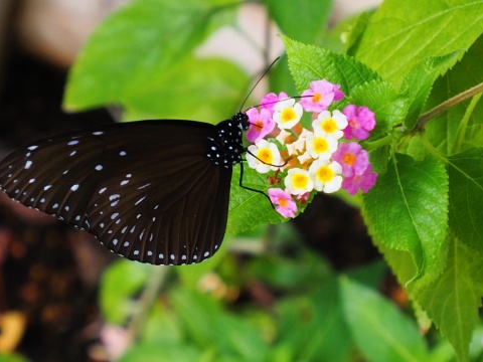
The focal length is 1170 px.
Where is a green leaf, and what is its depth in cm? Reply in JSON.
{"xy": [411, 212], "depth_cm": 23.1}
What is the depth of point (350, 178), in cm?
23.3
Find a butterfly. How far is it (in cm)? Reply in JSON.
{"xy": [135, 184], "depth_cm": 30.4}
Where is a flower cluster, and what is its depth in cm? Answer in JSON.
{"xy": [309, 146], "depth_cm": 23.5}
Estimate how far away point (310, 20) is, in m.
0.342
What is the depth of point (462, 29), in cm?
24.6
